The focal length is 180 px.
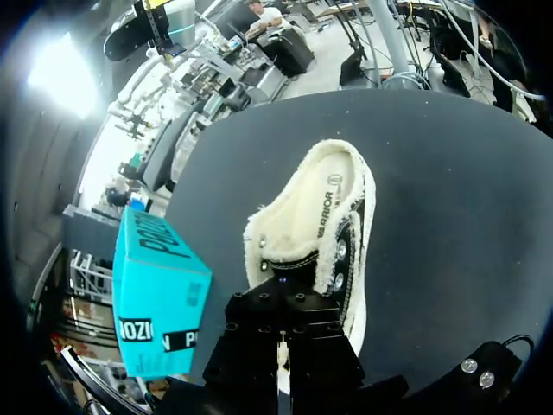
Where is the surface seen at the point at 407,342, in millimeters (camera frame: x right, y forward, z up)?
(118, 108, -122)

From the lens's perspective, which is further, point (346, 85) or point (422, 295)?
point (346, 85)

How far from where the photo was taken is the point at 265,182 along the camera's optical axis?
28.3cm

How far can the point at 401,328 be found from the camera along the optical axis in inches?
4.65

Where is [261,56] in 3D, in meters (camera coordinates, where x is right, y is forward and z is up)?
(-0.246, 1.546, 1.829)

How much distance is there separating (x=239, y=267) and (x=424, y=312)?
245 millimetres

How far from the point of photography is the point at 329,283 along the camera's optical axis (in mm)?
91

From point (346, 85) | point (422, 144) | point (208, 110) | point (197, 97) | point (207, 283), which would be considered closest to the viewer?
point (422, 144)

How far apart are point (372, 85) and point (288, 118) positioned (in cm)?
82.0

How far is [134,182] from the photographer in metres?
3.50

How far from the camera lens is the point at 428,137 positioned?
0.495 ft

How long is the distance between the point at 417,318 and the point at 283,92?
2.18 m

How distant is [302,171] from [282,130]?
6.42 inches

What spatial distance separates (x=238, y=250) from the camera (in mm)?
273

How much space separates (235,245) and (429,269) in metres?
0.26

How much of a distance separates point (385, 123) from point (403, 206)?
0.380 ft

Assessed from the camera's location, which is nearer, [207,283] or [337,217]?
[337,217]

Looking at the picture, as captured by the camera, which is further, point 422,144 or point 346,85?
point 346,85

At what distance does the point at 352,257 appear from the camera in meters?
0.10

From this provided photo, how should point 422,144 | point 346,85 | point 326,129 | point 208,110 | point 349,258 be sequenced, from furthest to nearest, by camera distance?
point 208,110 > point 346,85 > point 326,129 > point 422,144 > point 349,258

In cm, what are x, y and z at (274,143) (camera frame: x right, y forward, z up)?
(-1.4, 30.3, 12.0)

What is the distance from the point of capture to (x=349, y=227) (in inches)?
4.10

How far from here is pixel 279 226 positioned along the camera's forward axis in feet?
0.44
